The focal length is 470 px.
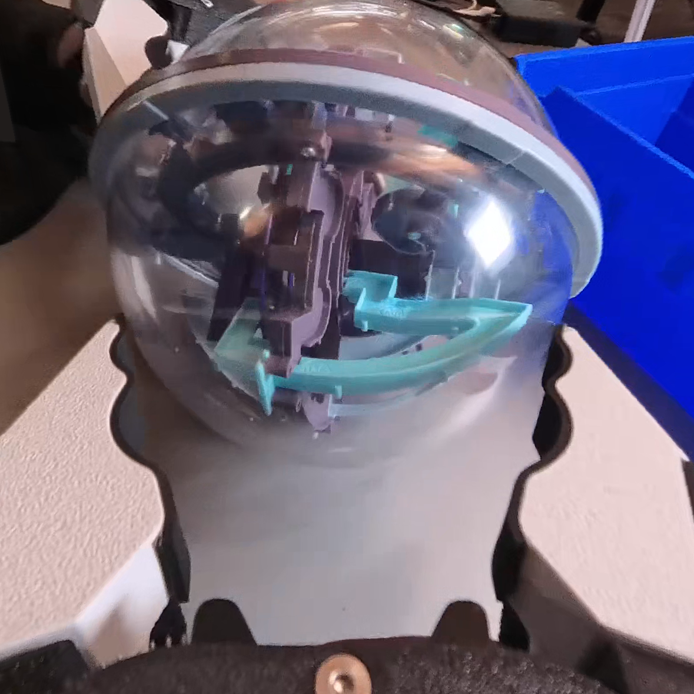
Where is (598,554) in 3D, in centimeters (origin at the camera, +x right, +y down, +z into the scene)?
(3.5, 2.9, 6.7)

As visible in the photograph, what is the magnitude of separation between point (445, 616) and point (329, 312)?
0.241 feet

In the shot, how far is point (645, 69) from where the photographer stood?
0.331 m

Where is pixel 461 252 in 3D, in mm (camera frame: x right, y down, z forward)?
(27, -23, 114)

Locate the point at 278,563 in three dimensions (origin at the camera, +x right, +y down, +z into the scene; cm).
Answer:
(-2.7, 8.4, 18.3)

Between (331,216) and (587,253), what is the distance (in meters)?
0.068

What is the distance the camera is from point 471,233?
11.2cm

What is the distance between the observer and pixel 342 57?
0.094m

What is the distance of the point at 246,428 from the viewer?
0.139m

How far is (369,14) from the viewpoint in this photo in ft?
0.390

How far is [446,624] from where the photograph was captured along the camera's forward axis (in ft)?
0.193

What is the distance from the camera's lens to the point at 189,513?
190mm

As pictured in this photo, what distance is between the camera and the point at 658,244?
0.772 feet

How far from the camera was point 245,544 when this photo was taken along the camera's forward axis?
18.6 centimetres
